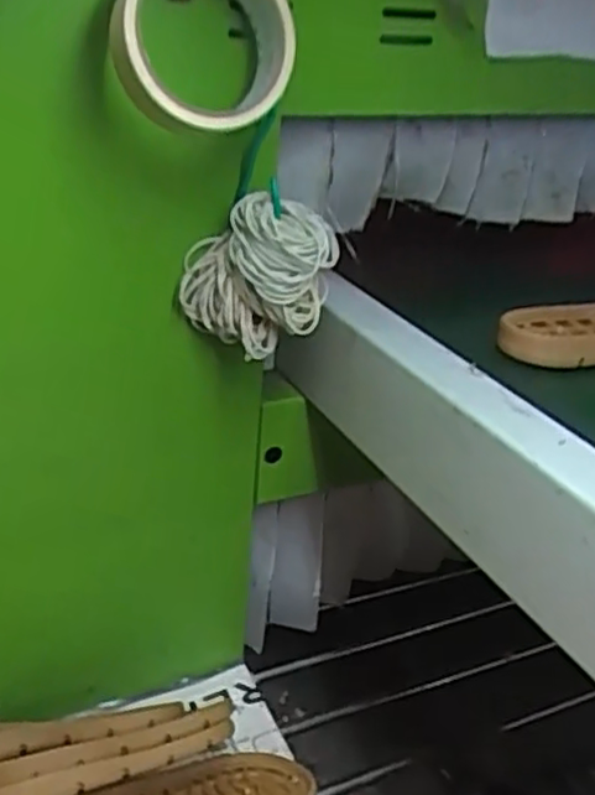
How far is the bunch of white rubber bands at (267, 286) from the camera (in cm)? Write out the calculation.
Edges: (310, 208), (222, 343)
True span ≈ 9.8 cm
Apparent span = √((310 − 222)² + (343 − 208)²) = 161 px
Focal length ≈ 820 px
Depth = focal length × true span / apparent span = 820 × 9.8 / 161 = 49.9 cm
